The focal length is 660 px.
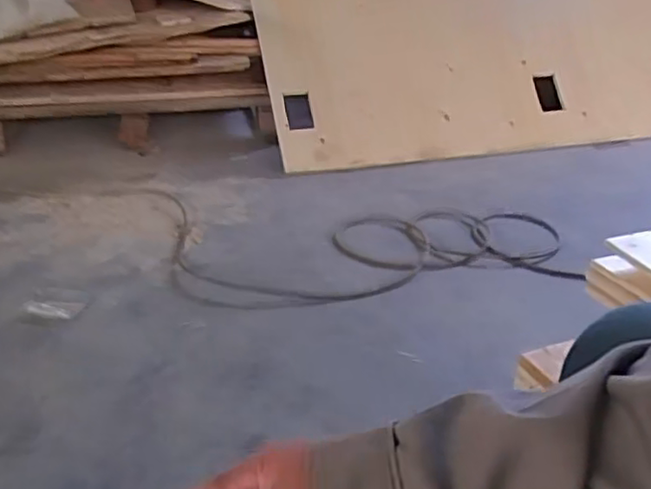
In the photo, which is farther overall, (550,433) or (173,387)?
(173,387)

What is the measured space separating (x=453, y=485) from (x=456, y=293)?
112.0 cm

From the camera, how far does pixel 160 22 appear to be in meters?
1.959

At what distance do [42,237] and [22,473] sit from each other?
2.606ft

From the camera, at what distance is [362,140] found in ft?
7.051

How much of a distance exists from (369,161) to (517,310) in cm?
93.2

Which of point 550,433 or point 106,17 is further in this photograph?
point 106,17

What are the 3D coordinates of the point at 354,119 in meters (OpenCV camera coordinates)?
(0.096, -0.410, 2.147)

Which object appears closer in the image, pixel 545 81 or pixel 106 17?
pixel 106 17

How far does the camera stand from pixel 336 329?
1.314 meters

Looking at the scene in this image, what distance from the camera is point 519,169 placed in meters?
2.158

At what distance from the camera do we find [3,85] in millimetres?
1948

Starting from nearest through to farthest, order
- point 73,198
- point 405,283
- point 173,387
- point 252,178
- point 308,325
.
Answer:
1. point 173,387
2. point 308,325
3. point 405,283
4. point 73,198
5. point 252,178

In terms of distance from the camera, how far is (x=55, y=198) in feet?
5.888

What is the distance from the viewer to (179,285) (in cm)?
144.5

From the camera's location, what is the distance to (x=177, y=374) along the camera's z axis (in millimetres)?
1185

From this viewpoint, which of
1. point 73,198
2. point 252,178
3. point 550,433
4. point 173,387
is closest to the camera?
point 550,433

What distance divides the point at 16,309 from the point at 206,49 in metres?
1.065

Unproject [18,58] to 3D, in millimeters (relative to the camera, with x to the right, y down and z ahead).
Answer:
(-862, -523, 1839)

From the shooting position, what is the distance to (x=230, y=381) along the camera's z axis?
118.1cm

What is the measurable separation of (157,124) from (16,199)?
1.848ft

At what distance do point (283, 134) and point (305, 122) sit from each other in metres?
0.082

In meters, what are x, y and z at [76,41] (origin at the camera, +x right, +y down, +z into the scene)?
(-0.708, -0.578, 1.862)
